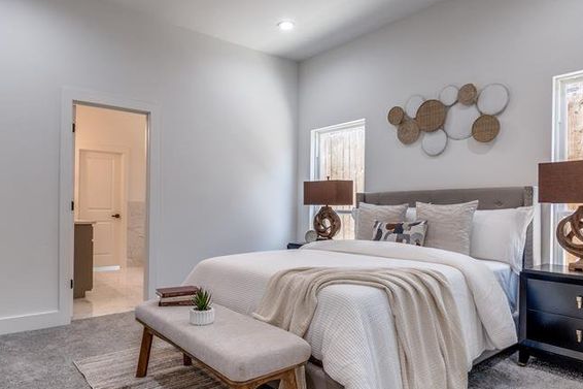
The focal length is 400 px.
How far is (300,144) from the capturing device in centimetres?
553

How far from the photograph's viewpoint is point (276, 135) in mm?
5310

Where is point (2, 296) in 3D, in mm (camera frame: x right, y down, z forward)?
(-2429, 859, 3286)

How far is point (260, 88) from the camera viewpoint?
514cm

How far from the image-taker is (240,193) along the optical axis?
16.1 feet

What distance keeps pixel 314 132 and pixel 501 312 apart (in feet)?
11.1

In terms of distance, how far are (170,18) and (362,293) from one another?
3660mm

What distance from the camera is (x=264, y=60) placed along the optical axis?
17.1ft

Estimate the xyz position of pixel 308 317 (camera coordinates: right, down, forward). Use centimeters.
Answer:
(8, 60, 193)

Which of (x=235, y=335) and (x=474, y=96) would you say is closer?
(x=235, y=335)

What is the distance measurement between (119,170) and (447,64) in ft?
18.0

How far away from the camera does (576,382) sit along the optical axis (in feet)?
8.11

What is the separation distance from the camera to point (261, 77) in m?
5.16

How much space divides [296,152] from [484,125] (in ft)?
8.39

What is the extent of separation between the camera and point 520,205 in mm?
3226

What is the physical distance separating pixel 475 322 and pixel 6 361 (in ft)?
10.1

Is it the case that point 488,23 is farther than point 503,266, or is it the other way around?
point 488,23

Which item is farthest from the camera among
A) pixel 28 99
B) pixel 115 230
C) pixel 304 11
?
pixel 115 230

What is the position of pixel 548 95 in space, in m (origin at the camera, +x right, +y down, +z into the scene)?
(1.99, -0.76, 3.22)

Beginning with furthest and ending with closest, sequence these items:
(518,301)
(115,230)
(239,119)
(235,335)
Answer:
(115,230)
(239,119)
(518,301)
(235,335)

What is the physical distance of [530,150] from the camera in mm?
3296

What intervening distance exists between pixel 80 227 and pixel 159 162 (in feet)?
4.23

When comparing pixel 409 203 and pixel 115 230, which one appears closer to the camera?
pixel 409 203
